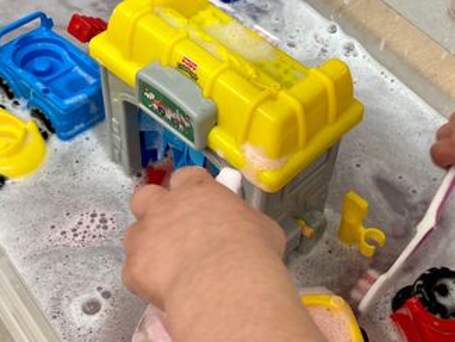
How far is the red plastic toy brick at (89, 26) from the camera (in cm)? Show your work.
Endpoints: (66, 28), (106, 28)
True span: about 3.9 cm
Span in pixels = 106 - 66 = 40 px
Focal length: about 730 px
Depth = focal length * true span / span in pixels = 730 * 3.9 / 40 = 71.2 cm
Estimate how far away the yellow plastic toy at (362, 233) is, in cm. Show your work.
Endpoints: (342, 197), (373, 255)
True span: about 5.6 cm
Span in pixels = sqrt((373 - 342)^2 + (255 - 197)^2) = 66 px
Depth = focal length * true span / span in pixels = 730 * 5.6 / 66 = 61.9 cm
